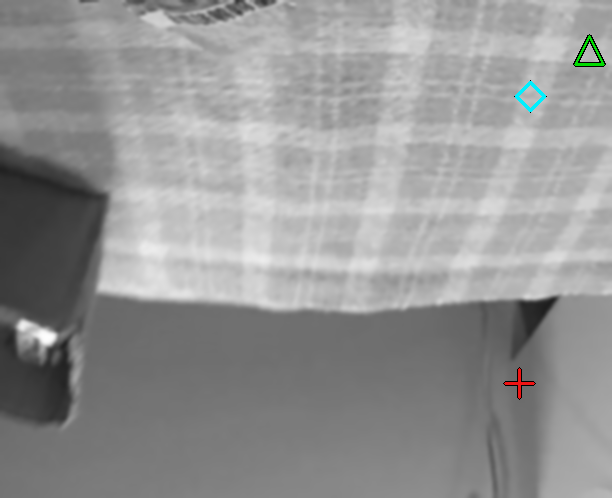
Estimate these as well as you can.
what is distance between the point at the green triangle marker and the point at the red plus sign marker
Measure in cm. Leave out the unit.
57.1
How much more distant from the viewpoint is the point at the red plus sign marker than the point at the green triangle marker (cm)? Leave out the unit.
49.1
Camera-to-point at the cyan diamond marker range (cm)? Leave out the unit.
17.6
